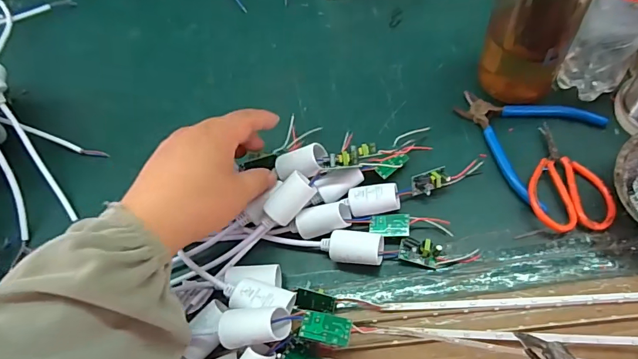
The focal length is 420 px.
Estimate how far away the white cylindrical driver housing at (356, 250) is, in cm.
36.3
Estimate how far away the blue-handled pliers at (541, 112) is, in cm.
42.8
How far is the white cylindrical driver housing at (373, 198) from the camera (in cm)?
37.8
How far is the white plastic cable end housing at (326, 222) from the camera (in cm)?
37.3
